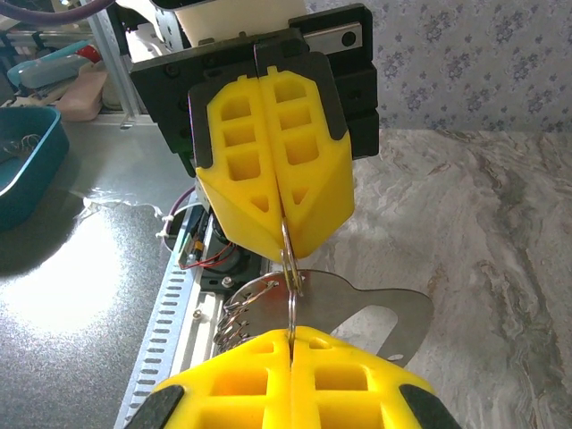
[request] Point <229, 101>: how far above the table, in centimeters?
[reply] Approx. 30.7 cm
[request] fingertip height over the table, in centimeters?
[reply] Approx. 27.6 cm
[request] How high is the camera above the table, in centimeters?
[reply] Approx. 36.9 cm
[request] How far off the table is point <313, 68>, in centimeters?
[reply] Approx. 31.4 cm
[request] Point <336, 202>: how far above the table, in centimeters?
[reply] Approx. 29.0 cm
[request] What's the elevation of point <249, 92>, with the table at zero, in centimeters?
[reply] Approx. 30.9 cm
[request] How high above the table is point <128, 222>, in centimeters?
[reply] Approx. 0.0 cm
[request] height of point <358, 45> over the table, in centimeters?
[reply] Approx. 30.8 cm
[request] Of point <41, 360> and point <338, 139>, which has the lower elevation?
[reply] Point <41, 360>
